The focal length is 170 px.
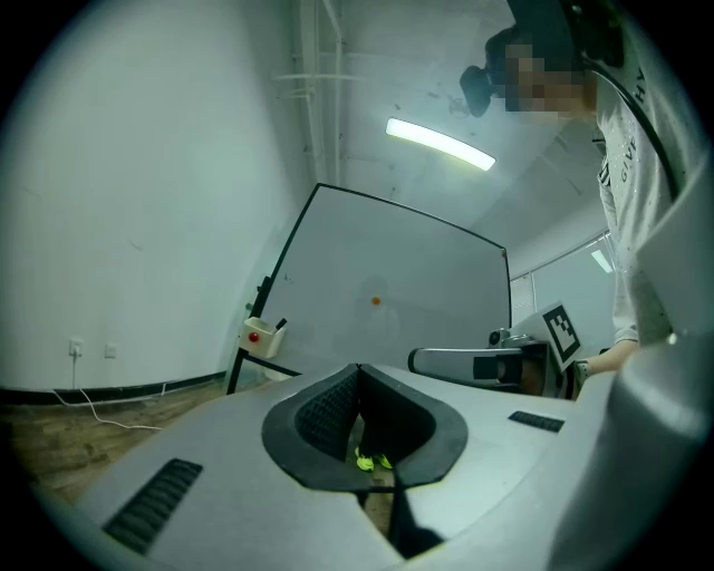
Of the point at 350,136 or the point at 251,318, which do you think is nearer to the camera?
the point at 251,318

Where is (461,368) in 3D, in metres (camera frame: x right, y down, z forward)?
(0.087, 0.070, 0.119)

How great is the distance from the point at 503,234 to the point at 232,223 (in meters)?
4.28

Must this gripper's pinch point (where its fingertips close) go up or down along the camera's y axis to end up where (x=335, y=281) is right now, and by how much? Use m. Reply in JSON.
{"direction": "up", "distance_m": 0.067}

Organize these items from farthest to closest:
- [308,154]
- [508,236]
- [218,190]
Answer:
[508,236]
[308,154]
[218,190]

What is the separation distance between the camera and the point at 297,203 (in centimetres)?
273.1

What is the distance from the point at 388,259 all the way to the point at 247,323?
63.3 centimetres

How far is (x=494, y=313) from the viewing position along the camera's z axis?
2.477ft

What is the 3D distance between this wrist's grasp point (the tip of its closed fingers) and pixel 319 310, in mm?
574

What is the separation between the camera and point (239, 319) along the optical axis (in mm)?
2040

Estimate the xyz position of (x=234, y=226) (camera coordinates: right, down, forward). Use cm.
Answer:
(-132.8, -63.0, 154.4)

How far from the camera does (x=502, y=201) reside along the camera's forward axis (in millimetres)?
2226

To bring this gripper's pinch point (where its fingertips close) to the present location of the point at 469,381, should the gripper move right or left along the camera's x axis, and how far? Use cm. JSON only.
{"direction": "right", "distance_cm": 8.4}

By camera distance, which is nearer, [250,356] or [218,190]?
[250,356]

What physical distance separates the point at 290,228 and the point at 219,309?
177.6 centimetres

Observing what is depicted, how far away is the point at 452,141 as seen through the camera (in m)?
1.25

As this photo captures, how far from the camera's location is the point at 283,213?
242.2 centimetres

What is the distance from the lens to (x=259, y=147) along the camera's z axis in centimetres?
138.7

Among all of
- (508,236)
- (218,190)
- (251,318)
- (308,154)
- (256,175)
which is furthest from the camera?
(508,236)

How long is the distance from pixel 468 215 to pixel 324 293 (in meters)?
3.41

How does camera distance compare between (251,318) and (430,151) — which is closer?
(251,318)

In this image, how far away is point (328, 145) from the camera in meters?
2.10

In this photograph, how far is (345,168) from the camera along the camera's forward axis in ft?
8.57

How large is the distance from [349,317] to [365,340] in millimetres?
112

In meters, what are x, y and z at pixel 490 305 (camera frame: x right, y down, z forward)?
(0.713, 0.108, 0.766)

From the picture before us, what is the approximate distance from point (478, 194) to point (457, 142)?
1524 mm

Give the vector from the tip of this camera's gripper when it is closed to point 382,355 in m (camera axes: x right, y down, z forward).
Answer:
(0.090, 0.226, 0.526)
